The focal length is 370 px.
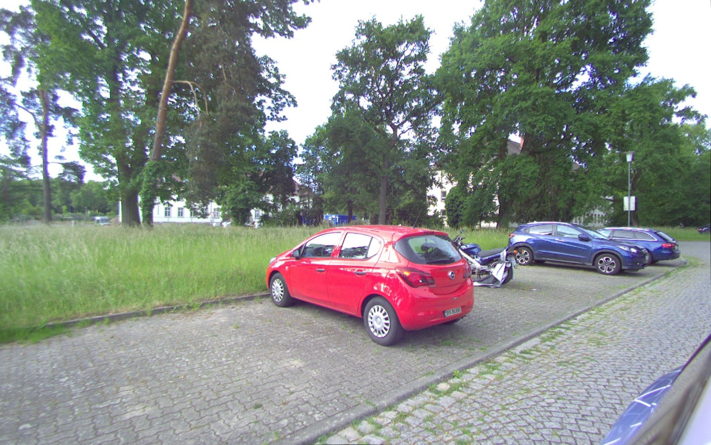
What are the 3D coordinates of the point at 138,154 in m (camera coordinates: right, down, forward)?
(-14.14, -4.08, 24.51)

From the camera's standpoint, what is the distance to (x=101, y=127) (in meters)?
23.3

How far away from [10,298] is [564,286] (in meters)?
10.8

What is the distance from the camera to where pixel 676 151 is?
5537 centimetres

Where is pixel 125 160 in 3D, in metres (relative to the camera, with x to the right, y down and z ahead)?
(-15.58, -3.86, 25.45)

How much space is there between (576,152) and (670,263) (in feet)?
54.5

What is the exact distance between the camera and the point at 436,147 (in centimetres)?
2833

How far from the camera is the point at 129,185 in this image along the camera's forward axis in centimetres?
2413

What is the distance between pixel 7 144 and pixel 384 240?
4454 cm

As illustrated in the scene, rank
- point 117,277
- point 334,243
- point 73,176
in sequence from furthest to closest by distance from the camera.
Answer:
point 73,176, point 117,277, point 334,243

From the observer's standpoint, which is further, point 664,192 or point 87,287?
point 664,192

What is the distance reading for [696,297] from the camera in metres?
7.60

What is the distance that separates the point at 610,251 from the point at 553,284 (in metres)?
4.10

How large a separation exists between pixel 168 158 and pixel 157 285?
2046 centimetres

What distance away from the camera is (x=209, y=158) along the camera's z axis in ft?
68.9

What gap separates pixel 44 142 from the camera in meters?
34.5

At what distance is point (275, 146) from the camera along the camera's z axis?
54.4 meters

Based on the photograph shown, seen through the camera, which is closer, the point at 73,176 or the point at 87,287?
the point at 87,287

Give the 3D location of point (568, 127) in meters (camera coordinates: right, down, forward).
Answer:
(16.93, -6.79, 28.58)

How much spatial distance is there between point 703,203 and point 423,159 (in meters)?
61.6

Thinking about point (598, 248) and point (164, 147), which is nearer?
point (598, 248)

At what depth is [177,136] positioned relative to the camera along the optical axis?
2345 cm

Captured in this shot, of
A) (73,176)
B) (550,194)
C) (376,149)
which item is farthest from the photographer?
(550,194)
